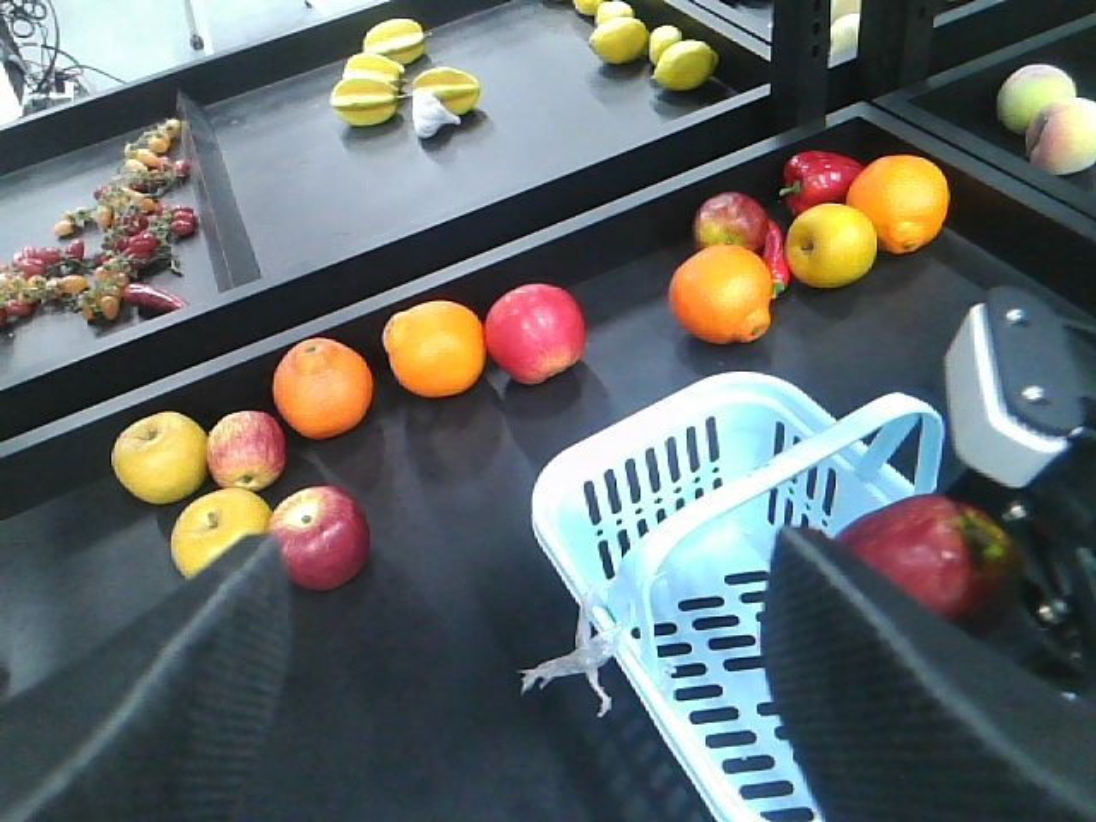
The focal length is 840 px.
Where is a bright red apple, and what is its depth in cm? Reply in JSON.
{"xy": [535, 326], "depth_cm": 75.8}
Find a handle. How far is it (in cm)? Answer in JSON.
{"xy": [893, 415], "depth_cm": 40.7}
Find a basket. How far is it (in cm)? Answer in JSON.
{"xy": [648, 506], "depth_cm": 60.0}
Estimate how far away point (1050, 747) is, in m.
0.071
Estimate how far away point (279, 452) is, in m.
0.761
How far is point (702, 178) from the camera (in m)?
0.898
